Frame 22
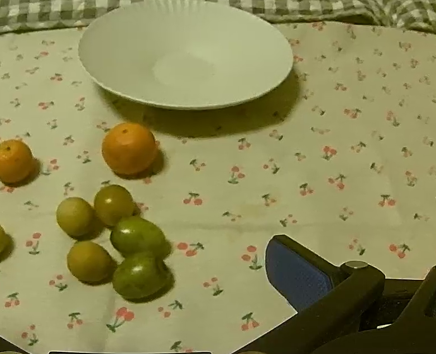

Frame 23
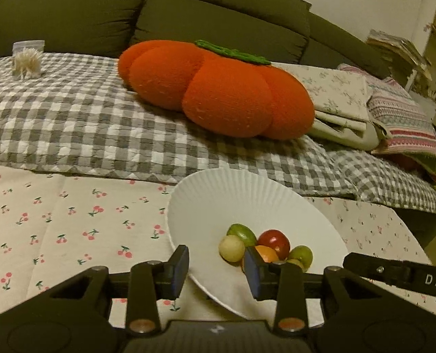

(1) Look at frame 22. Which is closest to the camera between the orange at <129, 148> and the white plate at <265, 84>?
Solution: The orange.
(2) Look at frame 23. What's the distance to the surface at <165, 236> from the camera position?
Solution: 244 mm.
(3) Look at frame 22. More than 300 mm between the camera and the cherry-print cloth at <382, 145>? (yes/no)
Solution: Yes.
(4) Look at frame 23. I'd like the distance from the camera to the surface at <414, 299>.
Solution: 257 mm.
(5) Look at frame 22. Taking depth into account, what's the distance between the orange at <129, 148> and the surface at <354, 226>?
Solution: 174 mm.
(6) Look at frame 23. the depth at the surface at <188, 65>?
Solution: 321 mm.
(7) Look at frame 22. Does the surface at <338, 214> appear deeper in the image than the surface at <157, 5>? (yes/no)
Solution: No.
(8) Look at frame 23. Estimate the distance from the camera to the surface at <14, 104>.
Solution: 258 mm.
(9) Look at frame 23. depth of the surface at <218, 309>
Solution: 195 mm.
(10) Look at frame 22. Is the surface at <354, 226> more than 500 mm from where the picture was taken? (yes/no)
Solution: No.
